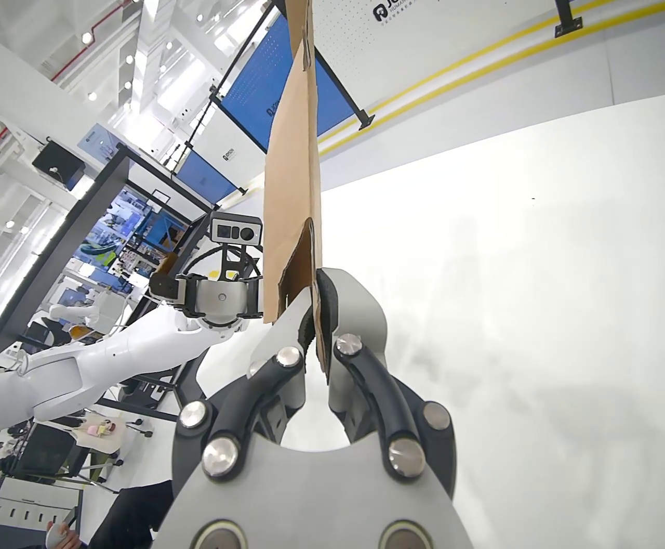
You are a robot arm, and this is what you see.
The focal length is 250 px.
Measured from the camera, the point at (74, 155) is 11 feet away.
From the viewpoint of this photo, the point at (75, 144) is 10 feet away.
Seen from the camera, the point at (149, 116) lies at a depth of 13 feet.
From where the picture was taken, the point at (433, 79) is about 6 feet away.
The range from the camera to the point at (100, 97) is 11 feet.
